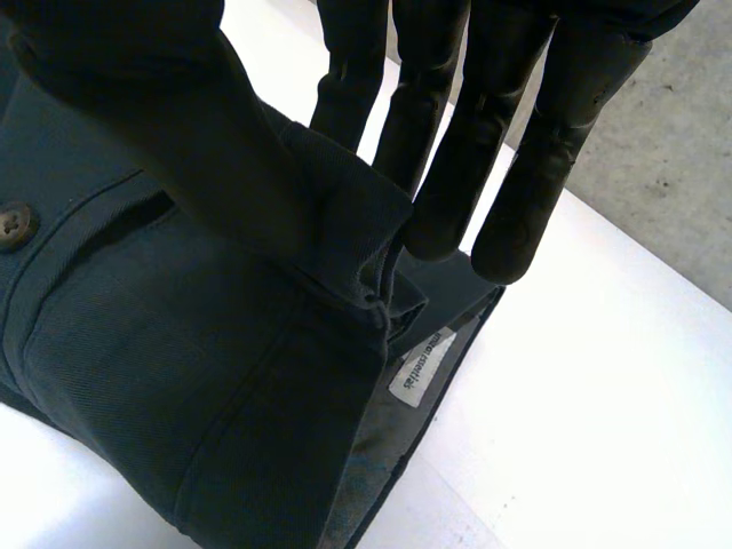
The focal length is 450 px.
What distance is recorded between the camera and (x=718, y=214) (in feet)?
1.811

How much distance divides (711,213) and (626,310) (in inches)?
7.75

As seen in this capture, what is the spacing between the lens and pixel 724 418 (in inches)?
17.22

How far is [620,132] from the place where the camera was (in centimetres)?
59.3

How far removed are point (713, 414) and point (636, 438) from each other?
0.358ft

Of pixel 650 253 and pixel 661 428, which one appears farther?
pixel 650 253

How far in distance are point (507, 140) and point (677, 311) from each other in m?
0.329

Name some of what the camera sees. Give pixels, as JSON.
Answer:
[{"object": "shorts", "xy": [173, 366]}, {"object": "white label", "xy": [419, 366]}]

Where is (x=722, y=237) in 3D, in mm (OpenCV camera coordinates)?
(448, -42, 555)

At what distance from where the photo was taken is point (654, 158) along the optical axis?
0.577 m

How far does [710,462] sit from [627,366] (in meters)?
0.102

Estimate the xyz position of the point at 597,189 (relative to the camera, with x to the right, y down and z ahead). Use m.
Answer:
(0.331, -0.114, 0.629)

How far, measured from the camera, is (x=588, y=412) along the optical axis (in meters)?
0.394

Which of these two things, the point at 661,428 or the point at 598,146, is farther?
the point at 598,146

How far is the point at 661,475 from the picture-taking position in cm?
38.1

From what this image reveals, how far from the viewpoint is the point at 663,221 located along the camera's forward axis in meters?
0.590

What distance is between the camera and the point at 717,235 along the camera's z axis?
1.829 ft
